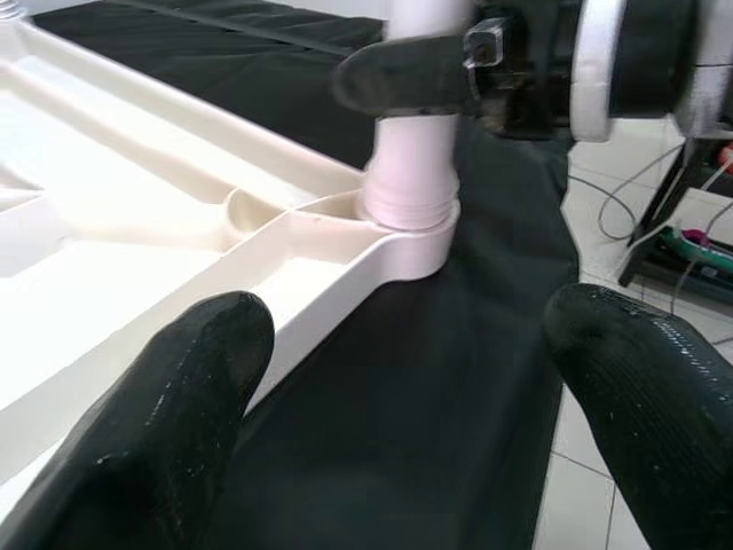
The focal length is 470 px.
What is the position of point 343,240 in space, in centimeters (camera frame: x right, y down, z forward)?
(-1.4, -1.8, 23.8)

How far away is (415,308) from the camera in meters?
0.235

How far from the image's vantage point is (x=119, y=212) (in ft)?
0.835

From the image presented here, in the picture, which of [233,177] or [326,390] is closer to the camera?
[326,390]

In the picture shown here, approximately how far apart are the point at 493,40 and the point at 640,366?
10.5cm

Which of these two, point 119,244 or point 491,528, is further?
point 119,244

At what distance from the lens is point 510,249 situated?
26.8 centimetres

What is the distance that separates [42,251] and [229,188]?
99 millimetres

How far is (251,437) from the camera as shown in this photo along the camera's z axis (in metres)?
0.188

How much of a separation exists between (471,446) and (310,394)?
69 mm

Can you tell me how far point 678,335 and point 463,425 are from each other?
0.429ft

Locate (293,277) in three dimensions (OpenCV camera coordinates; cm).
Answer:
(-3.9, 0.1, 23.5)

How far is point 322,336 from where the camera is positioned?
215 mm

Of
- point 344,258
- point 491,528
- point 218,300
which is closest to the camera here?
point 218,300

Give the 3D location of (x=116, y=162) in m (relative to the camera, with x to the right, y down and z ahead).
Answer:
(-0.163, -0.072, 0.298)

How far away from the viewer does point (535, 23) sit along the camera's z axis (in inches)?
5.27

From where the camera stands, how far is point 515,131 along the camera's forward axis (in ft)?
0.513

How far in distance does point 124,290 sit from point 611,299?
0.211 metres

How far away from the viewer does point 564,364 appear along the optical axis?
0.091 m

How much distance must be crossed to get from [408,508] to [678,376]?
0.127m

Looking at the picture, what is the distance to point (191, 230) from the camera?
24.4 centimetres

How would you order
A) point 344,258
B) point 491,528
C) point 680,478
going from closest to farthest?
point 680,478 → point 491,528 → point 344,258

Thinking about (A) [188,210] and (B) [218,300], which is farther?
(A) [188,210]
